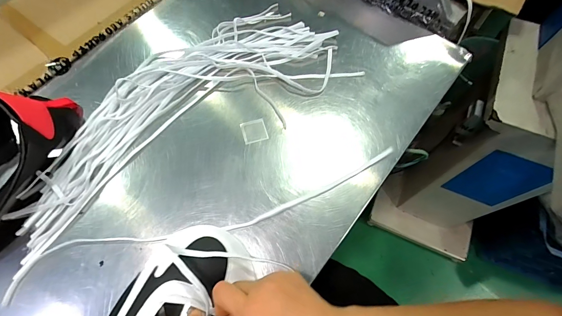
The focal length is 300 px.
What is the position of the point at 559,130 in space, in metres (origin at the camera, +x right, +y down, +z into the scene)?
(0.499, -0.050, 0.550)

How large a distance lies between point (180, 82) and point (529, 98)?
25.81 inches

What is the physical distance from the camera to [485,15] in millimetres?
1424

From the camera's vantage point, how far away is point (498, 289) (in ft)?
3.537

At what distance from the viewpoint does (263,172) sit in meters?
0.402

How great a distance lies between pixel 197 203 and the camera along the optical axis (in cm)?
38.5

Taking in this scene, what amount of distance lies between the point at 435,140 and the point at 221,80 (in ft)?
3.083

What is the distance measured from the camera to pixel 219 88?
18.01 inches

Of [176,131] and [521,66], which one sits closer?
[176,131]

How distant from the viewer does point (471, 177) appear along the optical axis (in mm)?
792

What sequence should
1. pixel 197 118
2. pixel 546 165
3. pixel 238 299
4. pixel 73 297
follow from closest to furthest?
1. pixel 238 299
2. pixel 73 297
3. pixel 197 118
4. pixel 546 165

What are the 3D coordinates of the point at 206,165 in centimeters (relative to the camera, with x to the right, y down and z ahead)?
(-10.2, 1.0, 40.5)

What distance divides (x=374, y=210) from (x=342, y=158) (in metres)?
0.820

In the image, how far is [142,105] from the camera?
1.434ft

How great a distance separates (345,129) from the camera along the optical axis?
43.0 centimetres

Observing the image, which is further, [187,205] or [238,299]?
[187,205]

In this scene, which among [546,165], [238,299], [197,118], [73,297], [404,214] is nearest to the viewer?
[238,299]

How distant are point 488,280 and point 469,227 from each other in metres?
0.201

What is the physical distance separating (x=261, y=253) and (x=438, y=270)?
99.6 cm

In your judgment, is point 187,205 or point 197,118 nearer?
point 187,205

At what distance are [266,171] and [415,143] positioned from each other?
107.5 centimetres

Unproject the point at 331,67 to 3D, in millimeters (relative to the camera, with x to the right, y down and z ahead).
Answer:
(80, -144, 473)

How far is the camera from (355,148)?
1.353 ft
